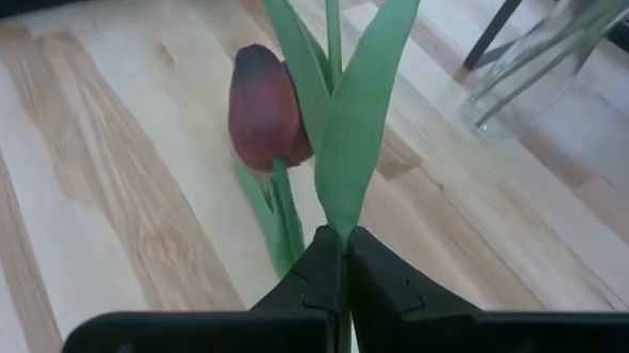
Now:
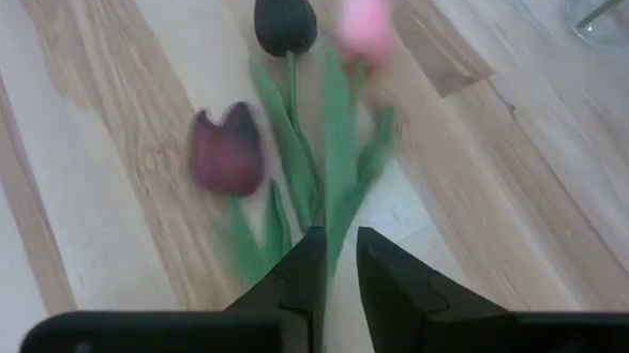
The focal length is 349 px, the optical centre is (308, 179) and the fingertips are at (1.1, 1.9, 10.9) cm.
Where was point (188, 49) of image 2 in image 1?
[180, 154]
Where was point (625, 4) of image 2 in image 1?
[504, 110]
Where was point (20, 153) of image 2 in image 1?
[26, 251]
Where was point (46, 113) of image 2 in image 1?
[53, 213]
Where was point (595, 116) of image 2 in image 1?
[499, 188]
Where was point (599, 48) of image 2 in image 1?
[493, 140]
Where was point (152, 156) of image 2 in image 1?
[152, 243]
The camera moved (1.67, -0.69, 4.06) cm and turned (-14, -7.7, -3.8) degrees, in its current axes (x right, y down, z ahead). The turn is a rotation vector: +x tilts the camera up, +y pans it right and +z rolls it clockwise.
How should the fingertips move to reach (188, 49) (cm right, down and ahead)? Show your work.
Match in image 1: (180, 154)
Lens distortion: small
Corrected for the turn = (180, 154) rotated by (14, 7.7, 3.8) degrees = (231, 61)
Shift in x = 231 - 188 = 43 px
Pixels from centre = 231 - 308 = -77 px
Depth = (focal length × move right - pixels from centre × move ahead) / shift = (349 × 1.67 - (-77) × 4.06) / 43 = (582.83 - (-312.62)) / 43 = 895.45 / 43 = 20.8 cm
Right of the camera ≈ -7.3 cm
Down from the camera ≈ -7.8 cm
From the fingertips = (right, down, depth) - fingertips = (-7.3, -7.8, 20.8) - (1.1, 1.9, 10.9) = (-8.4, -9.7, 9.9) cm
Between the fingers? no
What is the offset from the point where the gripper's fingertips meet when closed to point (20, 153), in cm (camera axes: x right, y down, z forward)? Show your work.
Match in image 1: (26, 251)
Lens distortion: small
Corrected for the turn = (26, 251) rotated by (14, 7.7, 3.8) degrees = (98, 147)
Shift in x = 98 - 20 = 78 px
Pixels from centre = 98 - 308 = -210 px
Depth = (focal length × move right - pixels from centre × move ahead) / shift = (349 × 1.67 - (-210) × 4.06) / 78 = (582.83 - (-852.6)) / 78 = 1435.43 / 78 = 18.4 cm
Right of the camera ≈ -15.4 cm
Down from the camera ≈ -1.4 cm
From the fingertips = (right, down, depth) - fingertips = (-15.4, -1.4, 18.4) - (1.1, 1.9, 10.9) = (-16.5, -3.3, 7.5) cm
Between the fingers? no
